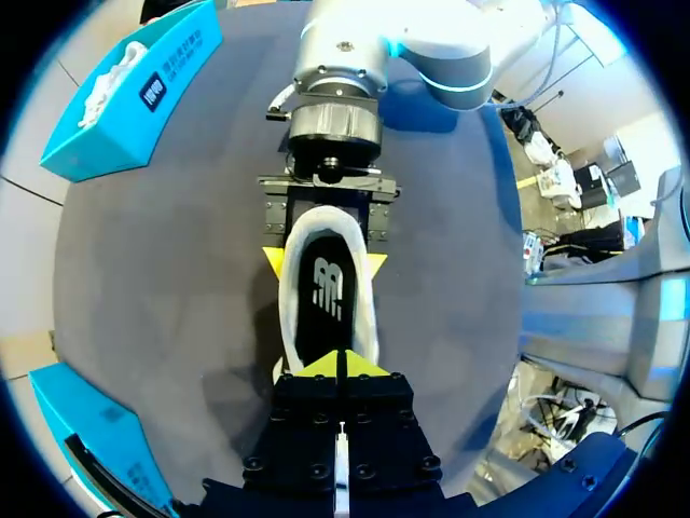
the point at <251, 78> observed depth:
27.0 cm
the point at <154, 253> observed depth:
22.9 cm
the point at <401, 321> observed depth:
26.8 cm
the point at <463, 304> observed depth:
28.2 cm
the point at <219, 149> observed depth:
25.4 cm
the point at <533, 294> observed depth:
53.6 cm
